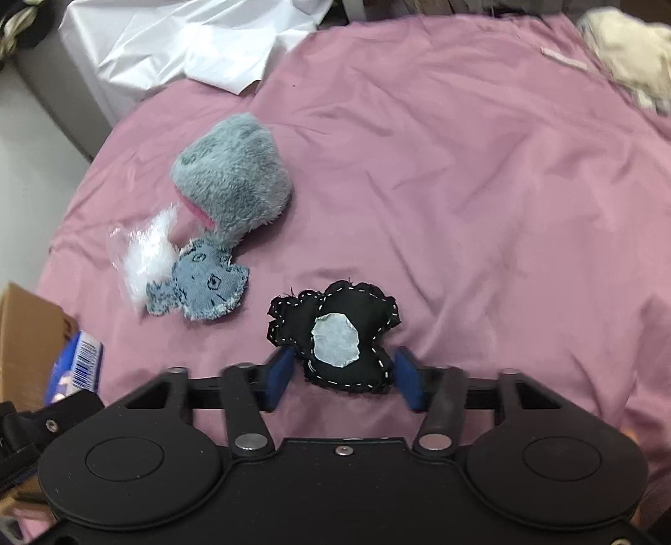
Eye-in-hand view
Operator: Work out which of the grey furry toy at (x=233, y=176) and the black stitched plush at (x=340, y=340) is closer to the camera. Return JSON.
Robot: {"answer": "black stitched plush"}
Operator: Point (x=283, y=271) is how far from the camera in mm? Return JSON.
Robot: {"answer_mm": 193}
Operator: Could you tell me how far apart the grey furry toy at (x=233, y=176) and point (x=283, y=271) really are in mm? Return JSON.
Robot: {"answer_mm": 66}
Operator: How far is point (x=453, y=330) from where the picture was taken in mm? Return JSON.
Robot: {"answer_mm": 142}
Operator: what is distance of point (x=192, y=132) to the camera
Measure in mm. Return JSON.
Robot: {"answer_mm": 323}
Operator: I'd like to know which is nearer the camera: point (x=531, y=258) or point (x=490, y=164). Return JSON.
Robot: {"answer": "point (x=531, y=258)"}
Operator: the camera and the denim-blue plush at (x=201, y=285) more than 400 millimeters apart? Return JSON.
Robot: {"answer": false}
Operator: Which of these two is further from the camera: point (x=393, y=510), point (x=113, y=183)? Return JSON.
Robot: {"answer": "point (x=113, y=183)"}
